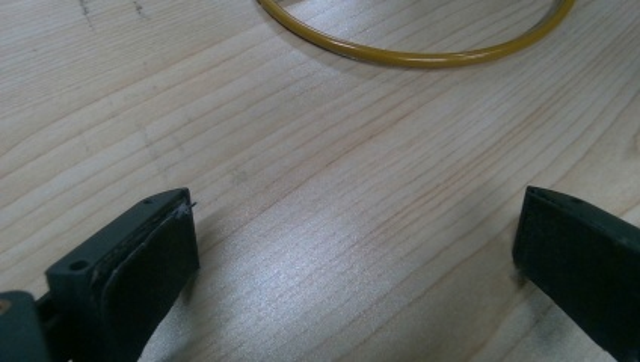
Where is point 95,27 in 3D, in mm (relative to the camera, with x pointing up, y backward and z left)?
(70, -148, 102)

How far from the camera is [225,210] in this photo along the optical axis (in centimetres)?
10.8

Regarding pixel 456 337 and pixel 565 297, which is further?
pixel 456 337

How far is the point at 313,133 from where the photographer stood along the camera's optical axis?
0.120 metres

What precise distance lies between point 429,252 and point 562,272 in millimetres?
38

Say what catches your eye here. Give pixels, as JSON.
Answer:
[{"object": "yellow ring", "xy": [423, 61]}]

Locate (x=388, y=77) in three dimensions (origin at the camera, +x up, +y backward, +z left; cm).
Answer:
(4.2, -13.1, -2.7)

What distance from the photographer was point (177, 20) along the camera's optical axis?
5.86 inches

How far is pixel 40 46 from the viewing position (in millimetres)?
143

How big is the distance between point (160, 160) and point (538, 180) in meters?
0.131

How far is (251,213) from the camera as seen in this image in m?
0.108

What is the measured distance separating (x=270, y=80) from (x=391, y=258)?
8.3 centimetres

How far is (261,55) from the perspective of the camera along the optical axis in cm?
13.7

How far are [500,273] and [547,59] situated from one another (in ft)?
0.308

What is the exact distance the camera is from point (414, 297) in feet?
0.312

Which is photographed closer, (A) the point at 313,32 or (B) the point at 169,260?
(B) the point at 169,260

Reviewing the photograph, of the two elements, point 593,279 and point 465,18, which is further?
point 465,18

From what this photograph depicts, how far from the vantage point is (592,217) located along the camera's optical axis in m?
0.061
